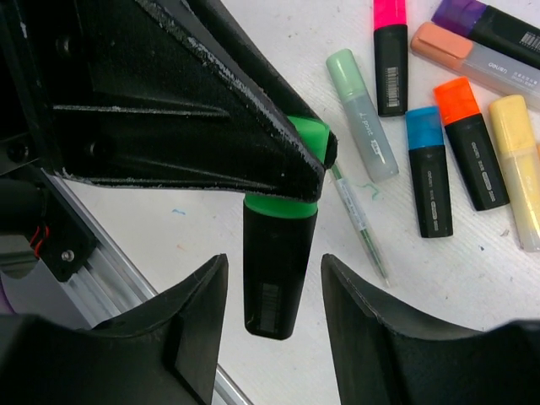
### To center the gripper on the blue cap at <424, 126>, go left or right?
right

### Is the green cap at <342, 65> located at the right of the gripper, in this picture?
Yep

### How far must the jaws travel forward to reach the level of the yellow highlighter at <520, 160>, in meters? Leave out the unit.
0.100

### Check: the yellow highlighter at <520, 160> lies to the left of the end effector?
Nope

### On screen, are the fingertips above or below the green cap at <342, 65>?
Below

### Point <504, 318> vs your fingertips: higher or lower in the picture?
Lower

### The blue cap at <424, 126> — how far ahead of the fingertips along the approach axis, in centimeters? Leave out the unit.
13.6

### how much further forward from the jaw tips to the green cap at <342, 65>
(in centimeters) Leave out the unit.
19.3

